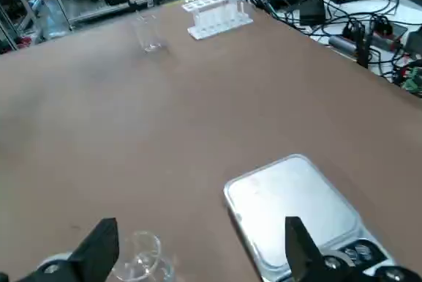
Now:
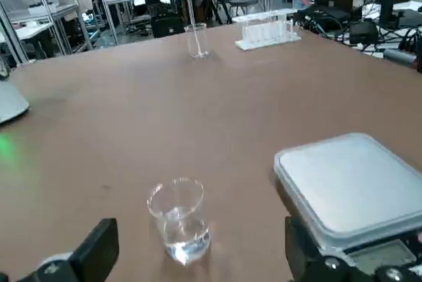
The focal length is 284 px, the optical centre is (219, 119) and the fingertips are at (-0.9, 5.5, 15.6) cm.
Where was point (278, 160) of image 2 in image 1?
[227, 191]
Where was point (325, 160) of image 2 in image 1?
[268, 187]
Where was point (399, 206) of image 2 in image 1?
[323, 233]
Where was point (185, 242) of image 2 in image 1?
out of view
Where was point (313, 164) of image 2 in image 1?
[258, 193]
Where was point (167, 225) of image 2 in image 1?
[134, 271]
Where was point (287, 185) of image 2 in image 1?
[235, 217]
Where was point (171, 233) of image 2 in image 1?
[138, 280]
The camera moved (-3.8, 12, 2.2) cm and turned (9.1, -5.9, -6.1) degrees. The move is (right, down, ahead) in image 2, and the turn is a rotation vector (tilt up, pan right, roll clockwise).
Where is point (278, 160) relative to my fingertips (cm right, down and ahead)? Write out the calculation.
In image 1: (227, 191)
Lens distortion: small
With the camera's turn undone = (227, 191) rotated by (-9.1, 5.9, 6.1) degrees = (247, 244)
Shift in y = 244 - 160 = 84 px
Pixels from centre = 244 - 119 = 125 px
Depth = (focal length * move down - pixels from centre * move ahead) / shift = (284 * 12 - 125 * 2.2) / 84 = (3408 - 275) / 84 = 3133 / 84 = 37.3 cm
Right of the camera = (x - centre x) * depth / focal length = (278 - 219) * 37.3 / 284 = 7.7 cm
Down from the camera = (y - centre y) * depth / focal length = (160 - 119) * 37.3 / 284 = 5.4 cm
From the fingertips = (right, down, depth) - fingertips = (7.7, 5.4, 37.3) - (-0.9, 5.5, 15.6) = (8.6, -0.1, 21.7) cm
Between the fingers? no
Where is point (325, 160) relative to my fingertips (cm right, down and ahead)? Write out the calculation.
In image 1: (268, 187)
Lens distortion: small
With the camera's turn undone = (268, 187) rotated by (-9.1, 5.9, 6.1) degrees = (292, 246)
Shift in y = 246 - 160 = 86 px
Pixels from centre = 246 - 119 = 127 px
Depth = (focal length * move down - pixels from centre * move ahead) / shift = (284 * 12 - 127 * 2.2) / 86 = (3408 - 279.4) / 86 = 3128.6 / 86 = 36.4 cm
Right of the camera = (x - centre x) * depth / focal length = (325 - 219) * 36.4 / 284 = 13.6 cm
Down from the camera = (y - centre y) * depth / focal length = (160 - 119) * 36.4 / 284 = 5.3 cm
From the fingertips = (right, down, depth) - fingertips = (13.6, 5.3, 36.4) - (-0.9, 5.5, 15.6) = (14.5, -0.2, 20.8) cm
Between the fingers? no
